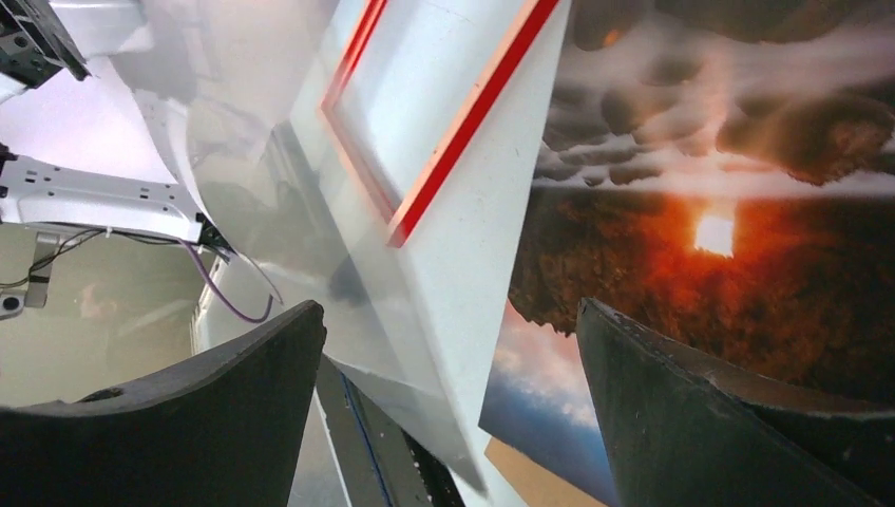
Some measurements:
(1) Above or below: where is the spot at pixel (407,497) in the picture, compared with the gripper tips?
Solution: Below
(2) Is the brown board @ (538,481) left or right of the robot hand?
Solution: Right
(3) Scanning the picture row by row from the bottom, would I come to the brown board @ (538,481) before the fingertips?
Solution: Yes
